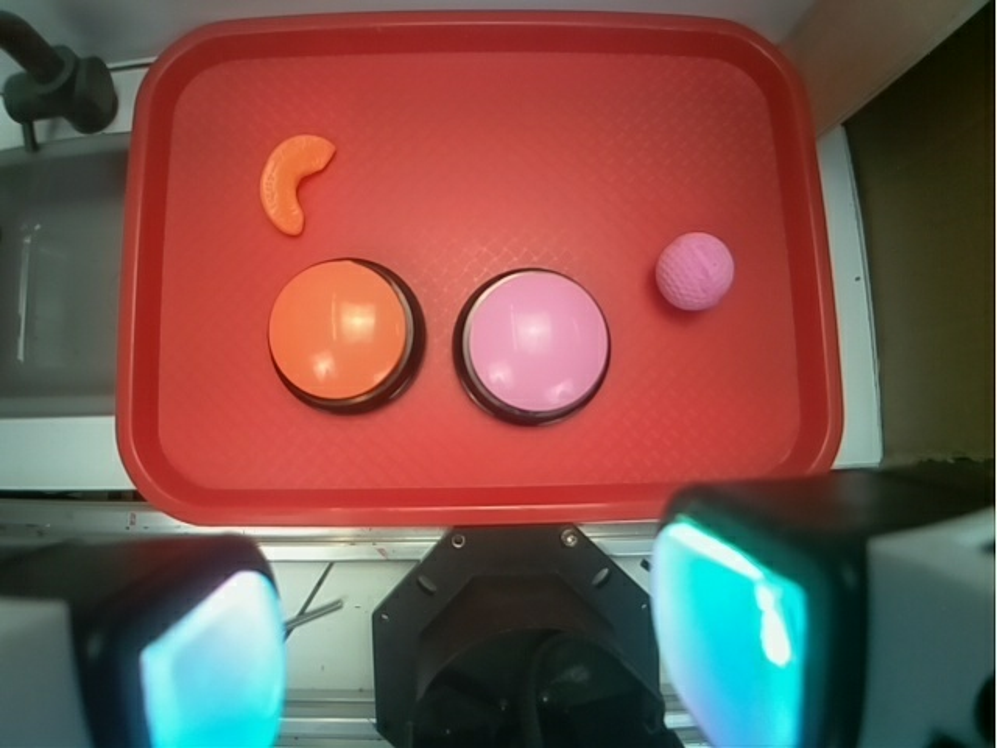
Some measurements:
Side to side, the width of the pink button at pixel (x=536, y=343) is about 8.1 centimeters.
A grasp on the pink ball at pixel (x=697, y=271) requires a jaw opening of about 4.0 centimeters.
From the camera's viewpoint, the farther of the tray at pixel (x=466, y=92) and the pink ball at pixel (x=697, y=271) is the tray.
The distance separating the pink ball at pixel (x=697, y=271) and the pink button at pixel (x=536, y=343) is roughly 9.1 centimeters.
